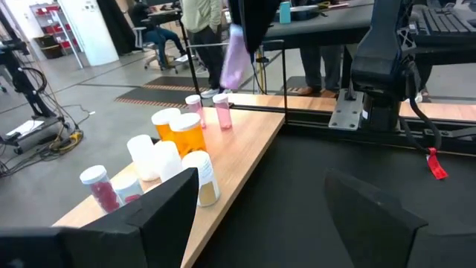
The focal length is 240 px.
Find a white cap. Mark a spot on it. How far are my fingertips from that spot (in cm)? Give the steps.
Where the fingertips would meet: at (262, 178), depth: about 11.0 cm
White cap: at (166, 115), depth: about 37.6 cm
Ahead = object depth - fingertip depth = 37.6 - 11.0 = 26.6 cm
Right of the fingertips: about -12.5 cm
Down from the fingertips: about -5.2 cm
Straight-line distance = sqrt(ahead^2 + right^2 + down^2) = sqrt(26.6^2 + (-12.5)^2 + (-5.2)^2) = 29.8 cm
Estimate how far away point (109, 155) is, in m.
2.215
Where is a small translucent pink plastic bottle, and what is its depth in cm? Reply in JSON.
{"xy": [192, 100], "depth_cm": 42.9}
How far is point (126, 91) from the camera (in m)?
3.750
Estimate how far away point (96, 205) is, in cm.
31.6
